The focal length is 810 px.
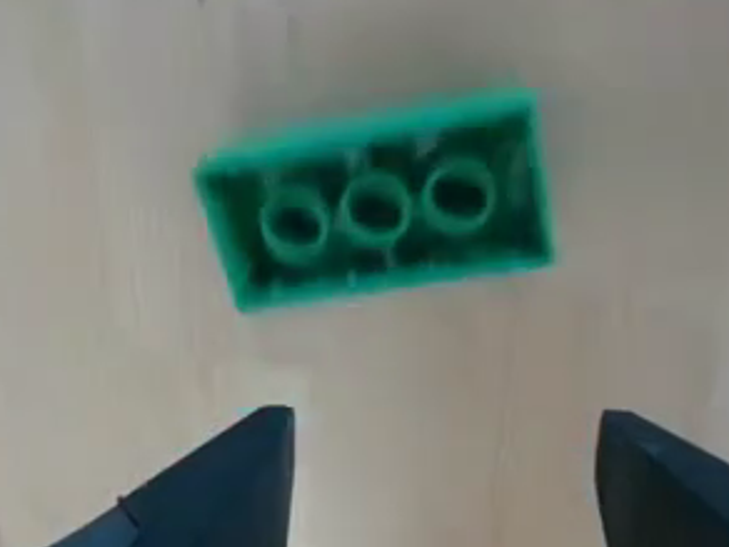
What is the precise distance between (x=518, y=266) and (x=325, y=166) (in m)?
0.04

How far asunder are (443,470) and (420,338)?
37mm

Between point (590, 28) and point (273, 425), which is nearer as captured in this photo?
point (273, 425)

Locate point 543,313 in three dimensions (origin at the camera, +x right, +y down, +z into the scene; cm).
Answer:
(4.1, 0.9, 18.7)

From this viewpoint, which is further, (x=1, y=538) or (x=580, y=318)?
(x=1, y=538)

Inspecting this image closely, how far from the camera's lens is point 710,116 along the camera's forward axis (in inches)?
6.61

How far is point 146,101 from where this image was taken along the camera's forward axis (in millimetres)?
179

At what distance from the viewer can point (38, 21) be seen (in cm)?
17.5

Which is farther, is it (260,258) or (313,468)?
(313,468)

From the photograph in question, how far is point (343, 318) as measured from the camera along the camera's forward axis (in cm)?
19.2

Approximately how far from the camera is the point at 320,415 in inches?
7.93

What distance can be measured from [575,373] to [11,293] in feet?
0.45

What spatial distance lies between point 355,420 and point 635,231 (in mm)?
81

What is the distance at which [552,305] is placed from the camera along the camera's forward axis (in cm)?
18.6

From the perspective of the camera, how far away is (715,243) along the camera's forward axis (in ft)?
0.58

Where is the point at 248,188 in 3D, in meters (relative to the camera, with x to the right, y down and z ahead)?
(-0.024, -0.017, 0.167)

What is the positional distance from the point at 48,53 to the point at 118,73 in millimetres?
16

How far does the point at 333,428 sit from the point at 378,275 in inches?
2.11

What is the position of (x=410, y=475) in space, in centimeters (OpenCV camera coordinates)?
(1.2, 5.2, 20.5)

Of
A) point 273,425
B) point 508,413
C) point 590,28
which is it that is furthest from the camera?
point 508,413

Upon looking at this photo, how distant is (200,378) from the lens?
0.20 metres

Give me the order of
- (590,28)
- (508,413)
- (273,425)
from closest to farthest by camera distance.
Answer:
(273,425)
(590,28)
(508,413)

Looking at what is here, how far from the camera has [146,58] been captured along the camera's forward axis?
0.576 feet
